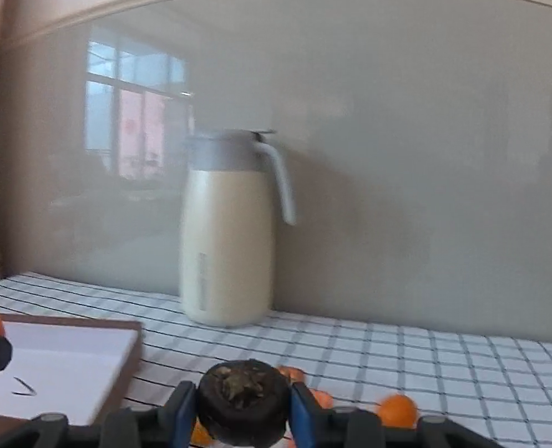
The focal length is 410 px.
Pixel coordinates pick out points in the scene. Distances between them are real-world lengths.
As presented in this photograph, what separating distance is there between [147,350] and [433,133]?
49.7 centimetres

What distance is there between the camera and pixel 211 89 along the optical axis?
2.161 feet

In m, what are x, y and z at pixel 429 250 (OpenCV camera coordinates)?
(0.229, 0.034, 0.591)

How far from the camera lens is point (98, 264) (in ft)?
2.463

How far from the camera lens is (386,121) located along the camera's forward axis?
59.2 cm

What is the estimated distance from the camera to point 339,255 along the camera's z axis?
627 mm

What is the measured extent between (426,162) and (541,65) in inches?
10.33

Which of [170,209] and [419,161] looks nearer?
[419,161]

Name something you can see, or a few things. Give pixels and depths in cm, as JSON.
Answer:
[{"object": "box", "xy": [70, 361], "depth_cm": 41.6}]

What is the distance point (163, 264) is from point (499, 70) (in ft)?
2.118

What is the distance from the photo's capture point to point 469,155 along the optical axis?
0.563m

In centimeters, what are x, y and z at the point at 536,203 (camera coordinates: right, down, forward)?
(39.5, -4.7, 53.9)

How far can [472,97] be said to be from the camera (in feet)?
1.816

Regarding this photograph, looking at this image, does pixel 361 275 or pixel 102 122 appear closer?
pixel 361 275

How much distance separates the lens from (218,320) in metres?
0.555

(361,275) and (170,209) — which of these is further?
(170,209)

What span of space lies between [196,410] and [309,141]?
1.774ft

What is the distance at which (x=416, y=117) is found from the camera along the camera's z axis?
0.579 metres
